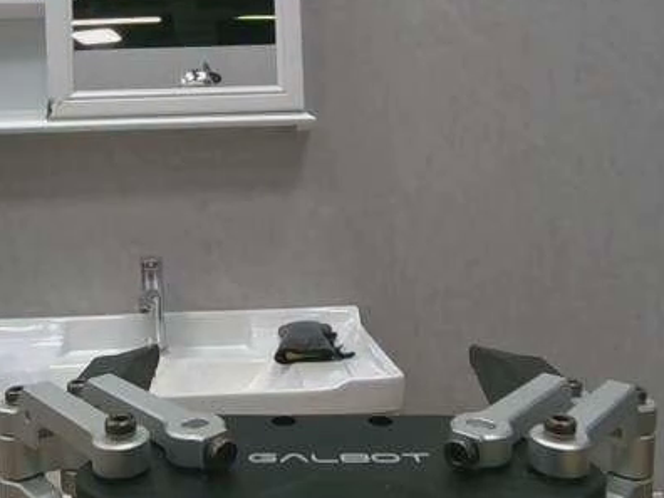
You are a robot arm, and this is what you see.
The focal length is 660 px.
<question>Roughly how far is the spot at 537,59 from the spot at 83,202 in the actual scene? (in meters) Number only.</question>
<answer>0.94</answer>
<question>How far away from the viewer does the spot at 426,160 sit? (in meters) Number only.</question>
<answer>1.30</answer>
<question>Give the depth of the spot at 83,202 relative to the camera. (in meters) Number only.</question>
<answer>1.25</answer>
<question>Guess how far the spot at 425,379 is from the lens. (in meters) Number only.</question>
<answer>1.33</answer>
<question>Work out how far the spot at 265,15 is from the camera's viewpoint. (in meters) Number only.</question>
<answer>1.19</answer>
<question>What is the distance between the camera and the spot at 537,59? (in meters) Number only.</question>
<answer>1.30</answer>
<question>What's the distance from my viewpoint to the spot at 193,240? (in meters) Number only.</question>
<answer>1.27</answer>
